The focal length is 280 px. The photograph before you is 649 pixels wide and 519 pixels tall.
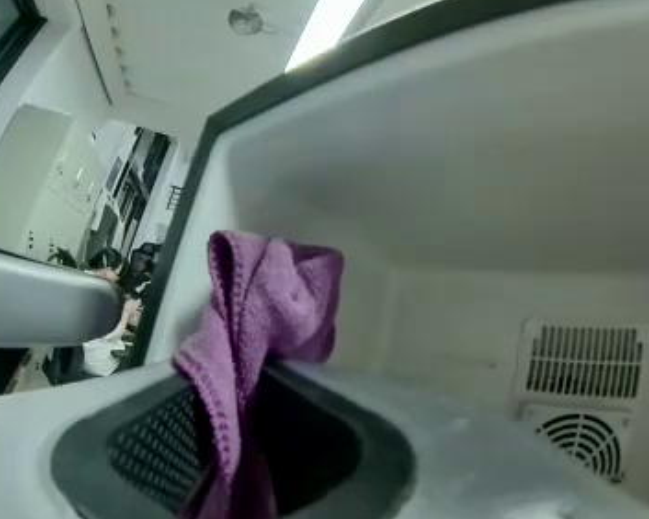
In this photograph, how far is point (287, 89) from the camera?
9.4 cm

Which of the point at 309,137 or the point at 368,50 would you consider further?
the point at 309,137

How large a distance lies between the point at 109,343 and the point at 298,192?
1.635 metres

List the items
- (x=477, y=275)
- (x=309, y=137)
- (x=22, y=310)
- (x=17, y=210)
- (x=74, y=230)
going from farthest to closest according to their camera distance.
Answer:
(x=74, y=230) > (x=17, y=210) > (x=477, y=275) > (x=309, y=137) > (x=22, y=310)

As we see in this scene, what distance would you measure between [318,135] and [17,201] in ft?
5.556

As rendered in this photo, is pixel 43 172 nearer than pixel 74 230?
Yes

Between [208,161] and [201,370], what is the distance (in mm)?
94

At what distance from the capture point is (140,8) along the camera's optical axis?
1171 mm

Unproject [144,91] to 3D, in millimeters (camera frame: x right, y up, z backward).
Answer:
(-1729, 1685, -2050)

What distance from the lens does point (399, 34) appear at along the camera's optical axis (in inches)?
2.71

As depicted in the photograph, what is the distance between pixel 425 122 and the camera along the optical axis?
0.279ft

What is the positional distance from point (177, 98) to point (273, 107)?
2911 millimetres

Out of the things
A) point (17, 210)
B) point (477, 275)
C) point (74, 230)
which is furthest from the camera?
point (74, 230)

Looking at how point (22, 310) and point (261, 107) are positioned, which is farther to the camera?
point (261, 107)

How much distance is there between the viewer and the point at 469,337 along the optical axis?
22.8cm

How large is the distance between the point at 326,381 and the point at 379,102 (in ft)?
0.294

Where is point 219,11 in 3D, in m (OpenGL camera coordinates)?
(-0.587, 1.619, -1.298)

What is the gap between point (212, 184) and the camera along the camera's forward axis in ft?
0.395

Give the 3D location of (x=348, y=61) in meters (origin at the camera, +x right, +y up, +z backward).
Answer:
(0.011, 0.063, -0.079)

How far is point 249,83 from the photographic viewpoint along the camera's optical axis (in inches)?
77.82

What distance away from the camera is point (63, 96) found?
119.4 centimetres

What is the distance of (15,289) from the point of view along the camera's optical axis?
0.050m

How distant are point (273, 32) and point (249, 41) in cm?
20.4
